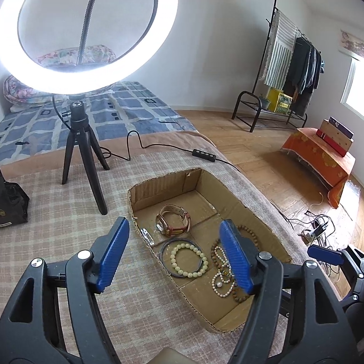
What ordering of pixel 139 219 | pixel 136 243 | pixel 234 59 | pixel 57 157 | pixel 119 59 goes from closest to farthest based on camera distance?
pixel 119 59 < pixel 136 243 < pixel 139 219 < pixel 57 157 < pixel 234 59

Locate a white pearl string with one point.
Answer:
(221, 283)

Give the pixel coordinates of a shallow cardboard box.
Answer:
[229,195]

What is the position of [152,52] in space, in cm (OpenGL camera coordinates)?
(-4.2, 19.3, -20.1)

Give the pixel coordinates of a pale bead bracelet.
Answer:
(188, 259)

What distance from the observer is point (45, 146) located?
0.420m

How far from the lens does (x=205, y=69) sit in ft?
4.980

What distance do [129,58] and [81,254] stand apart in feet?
0.813

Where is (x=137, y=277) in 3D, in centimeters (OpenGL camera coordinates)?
(-6.5, -14.3, -22.5)

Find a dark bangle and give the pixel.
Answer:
(164, 247)

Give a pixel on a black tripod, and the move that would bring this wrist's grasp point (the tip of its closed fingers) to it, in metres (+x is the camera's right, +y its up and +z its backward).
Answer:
(83, 157), offset (-0.159, 0.072, -0.124)

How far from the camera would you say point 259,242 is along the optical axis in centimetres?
27.3

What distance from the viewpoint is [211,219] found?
0.329 m

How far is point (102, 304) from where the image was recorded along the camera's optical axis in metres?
0.179

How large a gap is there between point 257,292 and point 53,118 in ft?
2.795

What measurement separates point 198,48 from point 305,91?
1527 mm

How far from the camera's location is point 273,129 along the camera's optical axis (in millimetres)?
1971

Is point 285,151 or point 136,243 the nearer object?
point 136,243

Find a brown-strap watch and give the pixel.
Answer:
(174,221)

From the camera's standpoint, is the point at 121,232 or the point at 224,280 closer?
the point at 121,232

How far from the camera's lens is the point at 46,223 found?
243mm

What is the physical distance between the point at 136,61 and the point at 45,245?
334mm

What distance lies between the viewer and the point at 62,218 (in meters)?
0.262
